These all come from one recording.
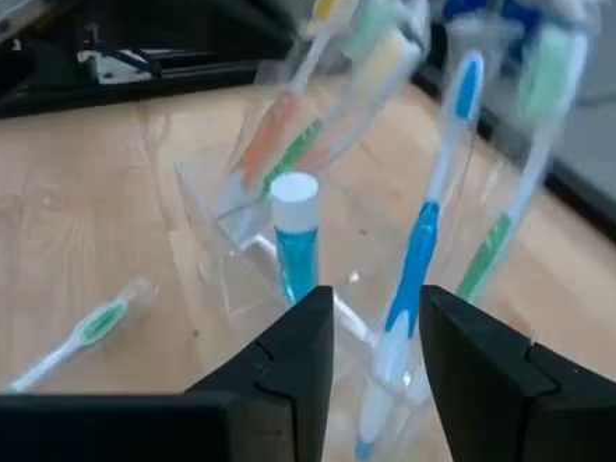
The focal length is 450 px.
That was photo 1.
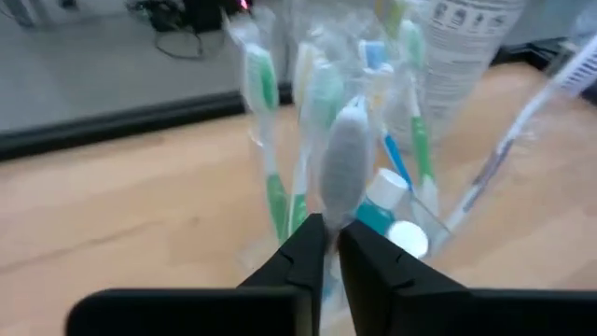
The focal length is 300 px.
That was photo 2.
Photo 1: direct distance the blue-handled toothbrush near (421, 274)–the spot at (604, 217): 229 mm
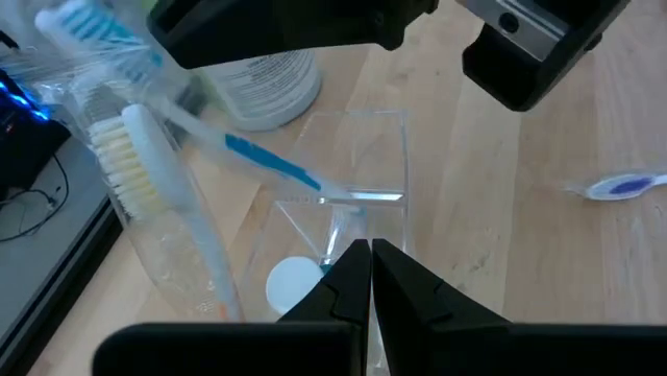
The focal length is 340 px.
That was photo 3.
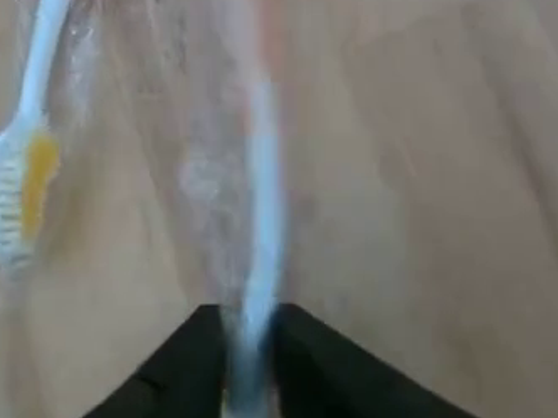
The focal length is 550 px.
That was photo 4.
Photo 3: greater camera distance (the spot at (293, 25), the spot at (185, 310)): the spot at (185, 310)
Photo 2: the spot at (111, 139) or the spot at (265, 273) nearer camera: the spot at (265, 273)
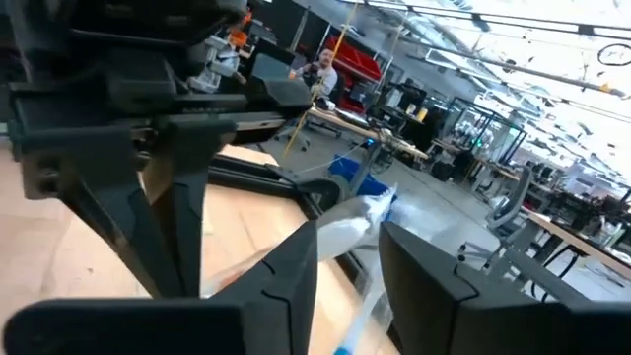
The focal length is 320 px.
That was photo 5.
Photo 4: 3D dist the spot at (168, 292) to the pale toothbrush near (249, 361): 21 mm
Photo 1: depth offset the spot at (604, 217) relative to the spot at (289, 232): 121 mm
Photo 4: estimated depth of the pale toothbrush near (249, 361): 100 mm
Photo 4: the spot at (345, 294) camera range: 104 mm
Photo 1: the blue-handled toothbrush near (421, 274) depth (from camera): 192 mm
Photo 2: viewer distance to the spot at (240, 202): 285 mm
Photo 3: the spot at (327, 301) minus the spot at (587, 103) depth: -176 mm
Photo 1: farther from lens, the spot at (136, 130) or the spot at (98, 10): the spot at (136, 130)
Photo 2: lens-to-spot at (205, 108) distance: 345 mm
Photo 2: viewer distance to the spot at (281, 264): 68 mm
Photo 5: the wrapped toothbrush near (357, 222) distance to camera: 138 mm
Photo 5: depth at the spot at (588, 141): 4326 mm
